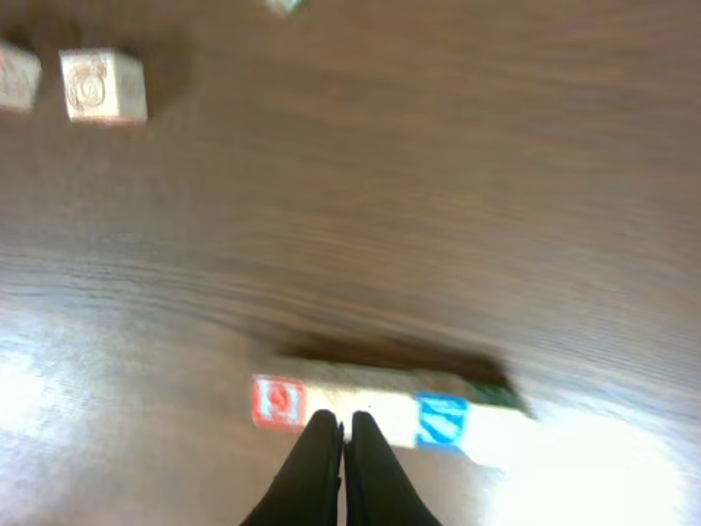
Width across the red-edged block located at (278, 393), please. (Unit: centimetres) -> 3.0 cm.
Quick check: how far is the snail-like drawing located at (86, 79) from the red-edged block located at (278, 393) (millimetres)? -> 190 mm.
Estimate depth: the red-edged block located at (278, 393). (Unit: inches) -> 10.2 in.
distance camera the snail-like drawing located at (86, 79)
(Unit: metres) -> 0.237 m.
